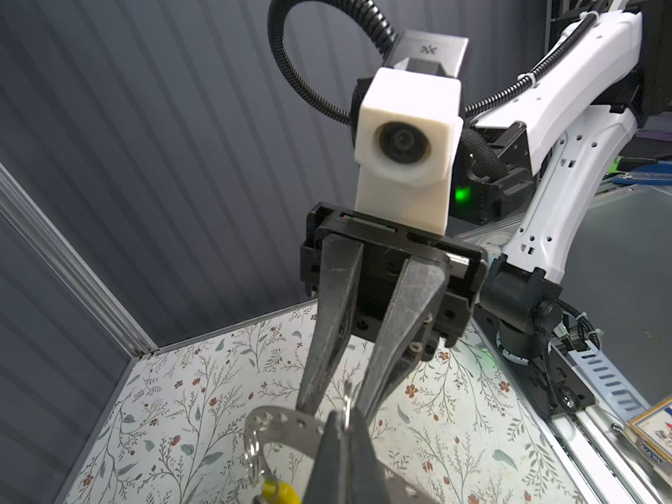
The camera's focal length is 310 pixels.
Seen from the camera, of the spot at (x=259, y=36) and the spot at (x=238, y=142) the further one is the spot at (x=238, y=142).
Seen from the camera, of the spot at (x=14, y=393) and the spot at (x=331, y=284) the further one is the spot at (x=14, y=393).
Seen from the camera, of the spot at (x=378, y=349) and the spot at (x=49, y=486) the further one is the spot at (x=49, y=486).
